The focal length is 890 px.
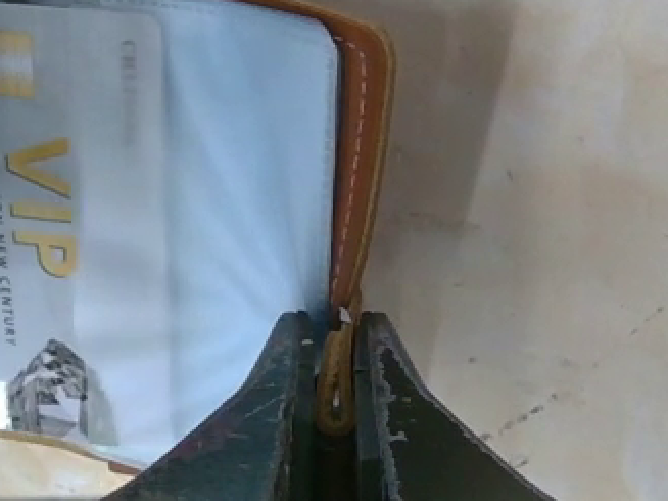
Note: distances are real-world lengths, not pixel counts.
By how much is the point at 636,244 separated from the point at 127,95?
0.290 feet

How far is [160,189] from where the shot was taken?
0.502 feet

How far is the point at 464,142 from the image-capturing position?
0.483 feet

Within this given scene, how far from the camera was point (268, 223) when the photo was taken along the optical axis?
0.148m

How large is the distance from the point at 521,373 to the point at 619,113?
50 mm

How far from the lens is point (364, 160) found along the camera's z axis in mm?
143

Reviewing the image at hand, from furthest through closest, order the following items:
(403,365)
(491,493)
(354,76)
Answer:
(354,76), (403,365), (491,493)

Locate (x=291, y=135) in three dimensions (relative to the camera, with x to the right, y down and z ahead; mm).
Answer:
(-7, -18, 140)

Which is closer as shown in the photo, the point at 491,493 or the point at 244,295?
the point at 491,493

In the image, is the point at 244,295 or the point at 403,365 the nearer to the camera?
the point at 403,365

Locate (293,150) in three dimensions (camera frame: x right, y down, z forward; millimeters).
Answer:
(-6, -16, 141)

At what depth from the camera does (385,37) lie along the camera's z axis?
0.466 feet

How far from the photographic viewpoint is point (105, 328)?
0.550 feet

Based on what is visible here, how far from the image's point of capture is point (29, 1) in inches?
5.84

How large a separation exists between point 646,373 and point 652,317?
0.010 m

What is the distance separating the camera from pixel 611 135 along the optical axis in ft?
0.460

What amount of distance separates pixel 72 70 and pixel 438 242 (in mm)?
69

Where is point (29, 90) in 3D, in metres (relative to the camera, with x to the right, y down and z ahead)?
(-0.052, -0.028, 0.153)

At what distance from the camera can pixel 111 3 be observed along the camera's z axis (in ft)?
0.471

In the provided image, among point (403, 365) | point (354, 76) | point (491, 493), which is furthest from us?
point (354, 76)

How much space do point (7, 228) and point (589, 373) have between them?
0.108 meters

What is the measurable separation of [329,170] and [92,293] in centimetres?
5.4
